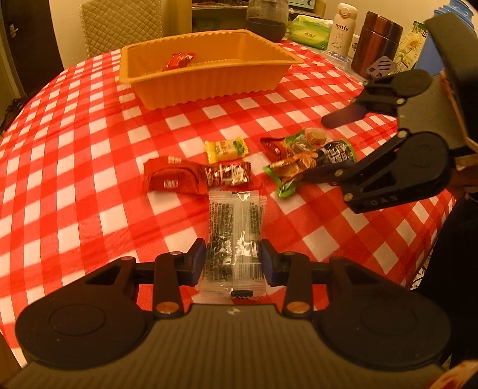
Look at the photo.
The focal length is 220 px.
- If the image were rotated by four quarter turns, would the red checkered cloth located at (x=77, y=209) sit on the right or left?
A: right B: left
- B
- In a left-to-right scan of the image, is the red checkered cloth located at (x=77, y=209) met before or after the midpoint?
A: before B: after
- A
